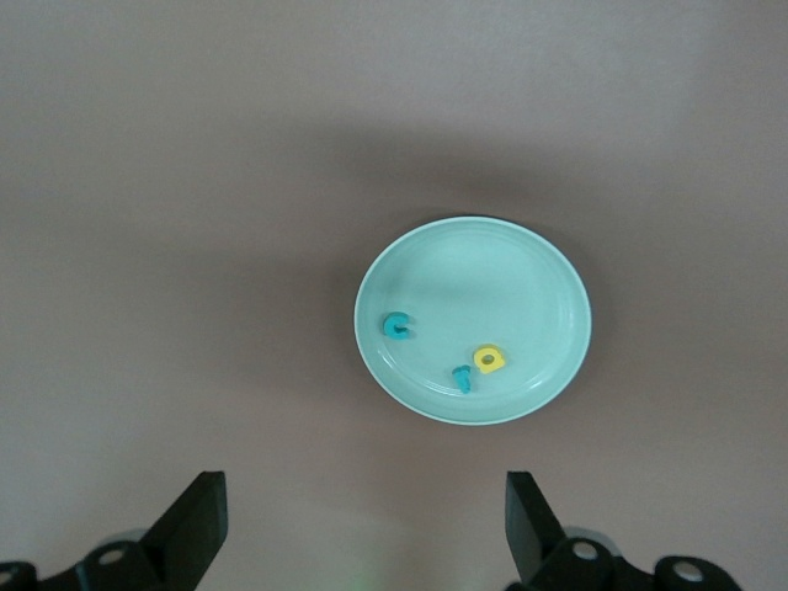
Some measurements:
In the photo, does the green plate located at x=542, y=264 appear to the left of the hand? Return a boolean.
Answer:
False
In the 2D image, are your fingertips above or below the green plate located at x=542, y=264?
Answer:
Below
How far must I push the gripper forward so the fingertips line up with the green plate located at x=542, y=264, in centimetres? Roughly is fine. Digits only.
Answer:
23
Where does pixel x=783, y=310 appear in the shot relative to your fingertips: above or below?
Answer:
Above
